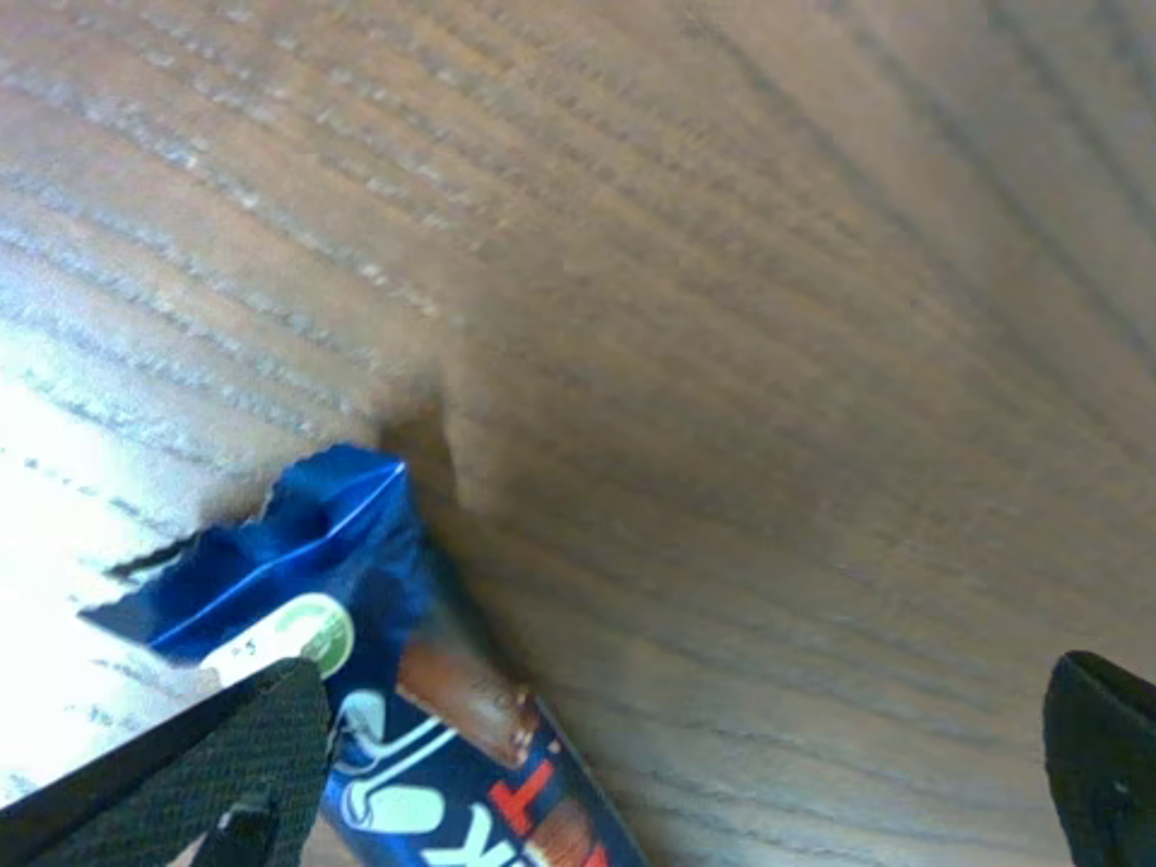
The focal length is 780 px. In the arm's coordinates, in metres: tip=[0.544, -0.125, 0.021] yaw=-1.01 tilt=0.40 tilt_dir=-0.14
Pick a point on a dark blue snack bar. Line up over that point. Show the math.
Dark blue snack bar: at (463, 791)
Spot straight below the gripper: (622, 629)
Error right in the image: about -0.024 m
Error up in the image: about -0.014 m
Image right, in the arm's axes = (cos(yaw), sin(yaw)) = (cos(-1.01), sin(-1.01)) = (0.532, -0.847)
Image up, in the arm's axes = (-sin(yaw), cos(yaw)) = (0.847, 0.532)
Move = error right * image right + error up * image up = -0.024 * (0.532, -0.847) + (-0.014) * (0.847, 0.532) = (-0.025, 0.013) m
Goal = tip + move = (0.544, -0.125) + (-0.025, 0.013) = (0.519, -0.112) m
Length of the move = sqrt((-0.025)^2 + 0.013^2) = 0.028 m
Lined up already (within 0.02 m)? 0.028 >= 0.02, so no
